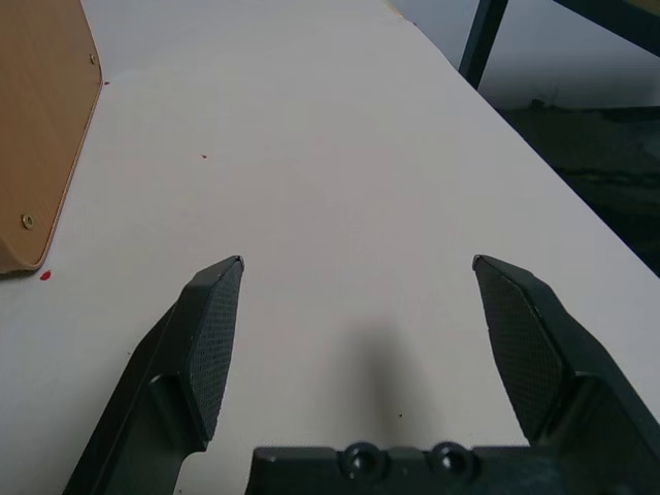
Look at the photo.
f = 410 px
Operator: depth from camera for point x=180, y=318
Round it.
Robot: 8 centimetres.
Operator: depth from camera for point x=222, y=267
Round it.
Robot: 10 centimetres.
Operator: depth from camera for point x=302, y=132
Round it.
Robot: 24 centimetres.
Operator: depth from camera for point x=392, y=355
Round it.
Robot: 15 centimetres.
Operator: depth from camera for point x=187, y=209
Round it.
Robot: 19 centimetres.
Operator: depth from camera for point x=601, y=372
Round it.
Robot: 7 centimetres.
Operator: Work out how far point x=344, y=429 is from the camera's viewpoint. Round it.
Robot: 13 centimetres.
